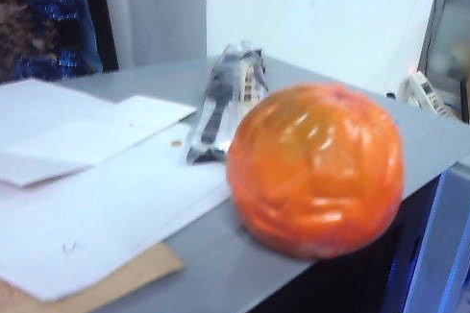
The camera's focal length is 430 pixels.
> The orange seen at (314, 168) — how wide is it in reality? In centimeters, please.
Approximately 7.4 cm.
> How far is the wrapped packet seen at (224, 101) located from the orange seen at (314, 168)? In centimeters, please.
Approximately 19.7 cm.
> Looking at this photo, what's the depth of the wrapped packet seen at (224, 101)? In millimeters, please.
Approximately 340 mm.
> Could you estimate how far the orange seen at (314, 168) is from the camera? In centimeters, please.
Approximately 16.0 cm.
